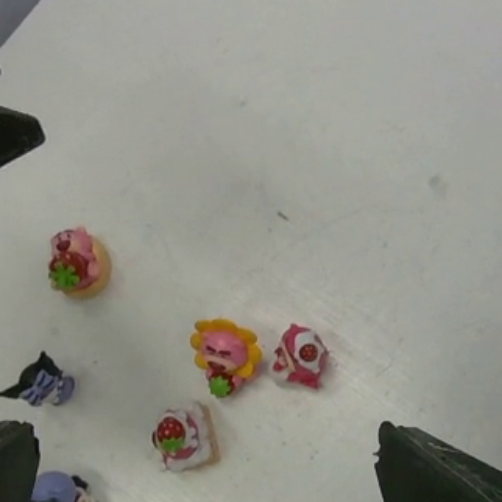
As viewed by the camera, the pink-red toy at (298, 362) sits, relative to the gripper fingers, on the right.
To avoid the flower toy at (229, 354), the gripper should sidestep left.
